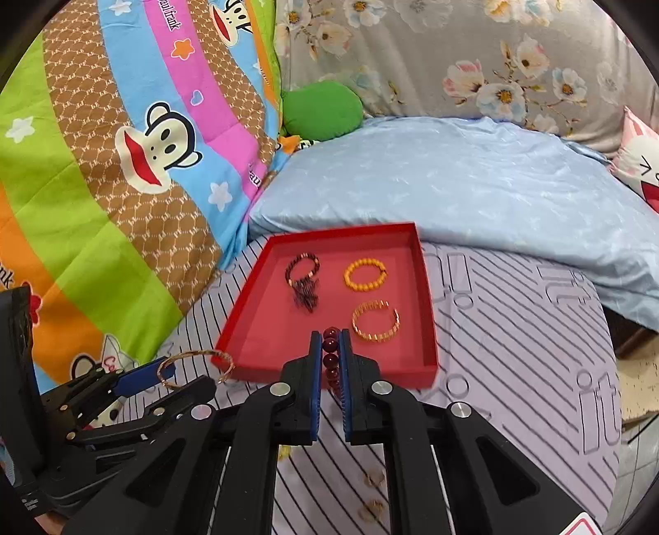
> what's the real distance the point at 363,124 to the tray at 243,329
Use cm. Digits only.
98.1
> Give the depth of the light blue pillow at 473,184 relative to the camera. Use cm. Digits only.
44.8
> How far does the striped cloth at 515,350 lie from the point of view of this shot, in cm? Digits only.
23.1
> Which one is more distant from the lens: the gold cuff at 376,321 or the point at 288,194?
point at 288,194
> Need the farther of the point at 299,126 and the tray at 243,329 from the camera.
point at 299,126
